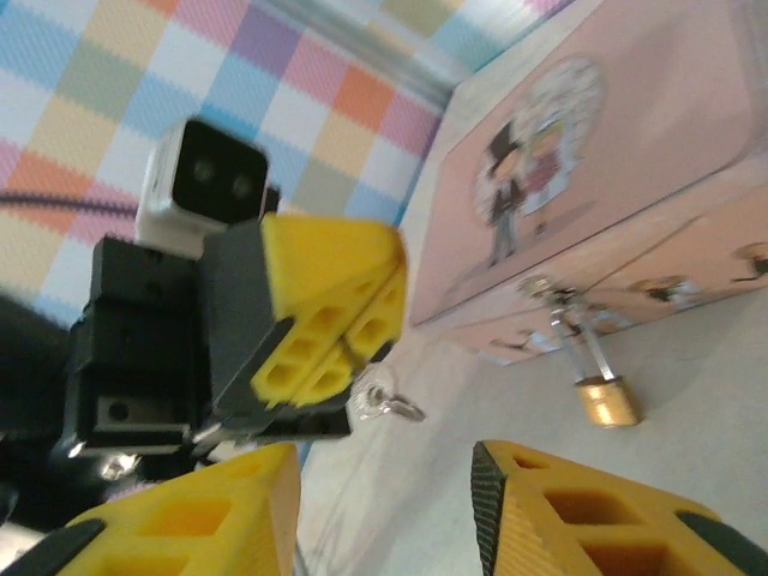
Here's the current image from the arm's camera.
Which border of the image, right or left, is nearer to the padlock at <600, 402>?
right
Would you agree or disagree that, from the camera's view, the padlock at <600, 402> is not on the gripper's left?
agree
